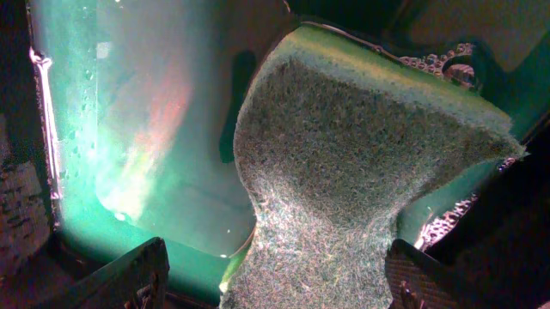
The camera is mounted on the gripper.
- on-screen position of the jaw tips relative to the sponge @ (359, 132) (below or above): below
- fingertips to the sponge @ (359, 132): 5.3 centimeters
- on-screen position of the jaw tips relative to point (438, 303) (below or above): above
